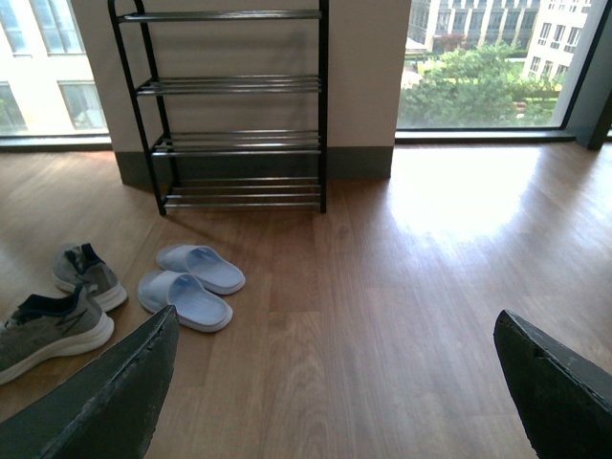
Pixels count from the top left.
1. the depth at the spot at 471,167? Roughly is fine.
Close to 141 cm.
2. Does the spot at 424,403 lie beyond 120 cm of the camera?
No.
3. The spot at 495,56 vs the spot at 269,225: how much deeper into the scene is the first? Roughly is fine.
Close to 39 cm.
